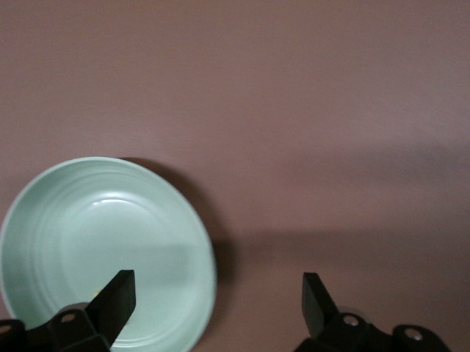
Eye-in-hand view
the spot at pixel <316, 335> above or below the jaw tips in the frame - below
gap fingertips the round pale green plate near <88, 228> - 0.17 m
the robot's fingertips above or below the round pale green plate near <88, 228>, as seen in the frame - below
